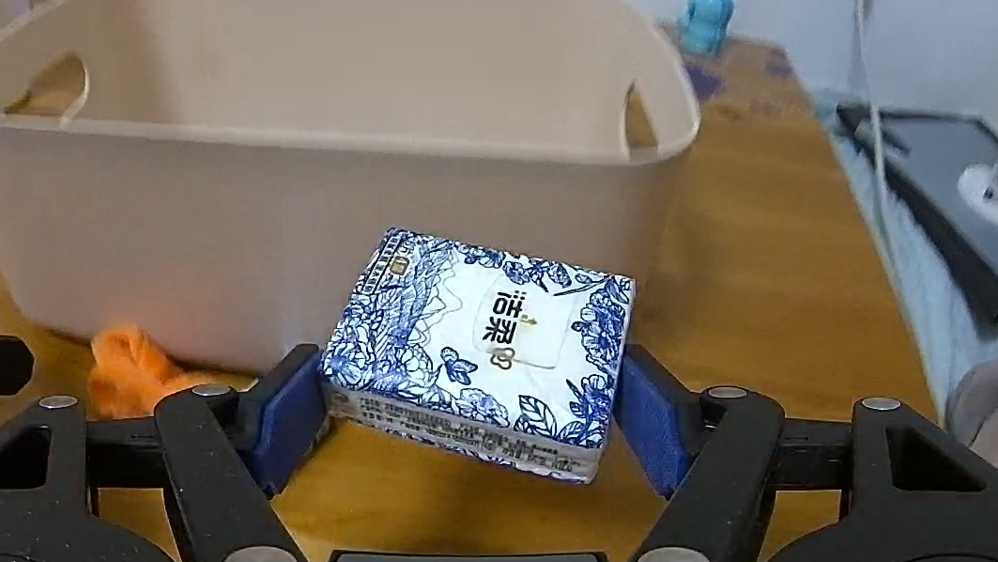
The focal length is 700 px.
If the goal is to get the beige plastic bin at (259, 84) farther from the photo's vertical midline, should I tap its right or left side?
Right
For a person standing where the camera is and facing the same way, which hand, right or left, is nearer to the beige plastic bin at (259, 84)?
Left
